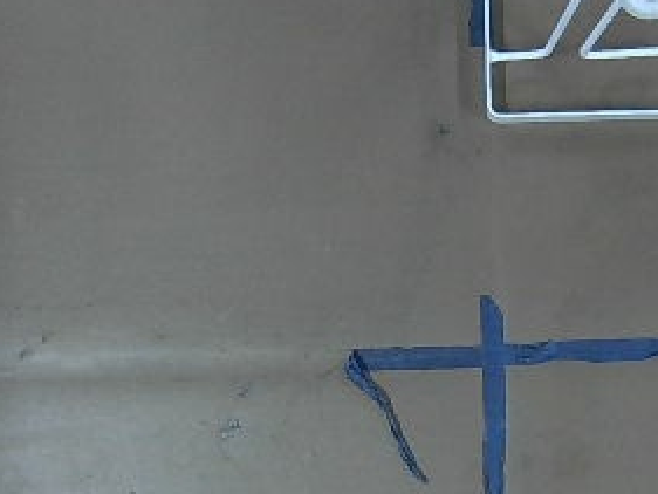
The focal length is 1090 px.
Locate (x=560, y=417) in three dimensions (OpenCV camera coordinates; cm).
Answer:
(10.3, 7.6, 47.4)

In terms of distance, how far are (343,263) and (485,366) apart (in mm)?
78

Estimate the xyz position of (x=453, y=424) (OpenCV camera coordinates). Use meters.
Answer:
(0.055, 0.079, 0.479)

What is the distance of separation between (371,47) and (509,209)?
93 mm

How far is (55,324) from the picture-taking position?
0.50 m

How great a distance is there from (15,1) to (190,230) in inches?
4.95

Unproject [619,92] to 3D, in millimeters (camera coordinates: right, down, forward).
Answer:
(128, -68, 479)

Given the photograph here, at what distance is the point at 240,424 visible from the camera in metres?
0.49

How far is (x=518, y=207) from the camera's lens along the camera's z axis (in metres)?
0.48

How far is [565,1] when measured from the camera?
484mm

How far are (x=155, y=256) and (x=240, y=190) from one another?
4.7 centimetres

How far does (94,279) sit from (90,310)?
14 mm

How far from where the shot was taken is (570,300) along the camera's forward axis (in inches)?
18.77

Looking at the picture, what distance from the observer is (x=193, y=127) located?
19.59 inches

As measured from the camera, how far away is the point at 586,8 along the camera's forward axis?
1.581 ft

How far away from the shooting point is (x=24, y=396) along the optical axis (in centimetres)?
49.8

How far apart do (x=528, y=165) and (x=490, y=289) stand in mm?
57

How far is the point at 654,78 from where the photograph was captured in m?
0.48
